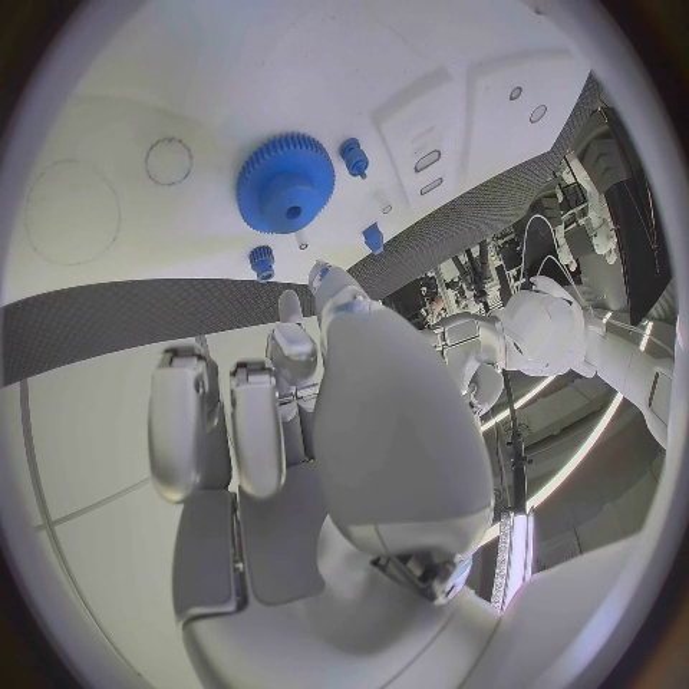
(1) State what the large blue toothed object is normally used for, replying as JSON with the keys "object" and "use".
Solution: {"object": "gear", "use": "transmitting rotation and torque between parts of a machine"}
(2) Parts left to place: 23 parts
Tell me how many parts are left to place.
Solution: There are 23 parts left to place.
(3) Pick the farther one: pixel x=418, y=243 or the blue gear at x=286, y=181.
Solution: Pixel x=418, y=243
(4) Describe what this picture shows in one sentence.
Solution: A pale robotic hand reaches toward a white surface holding a large blue gear and a few smaller blue parts, with another robot arm and lab equipment in the background.
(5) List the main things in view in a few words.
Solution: Robot hand, blue gears, small blue parts, white surface, second robot arm
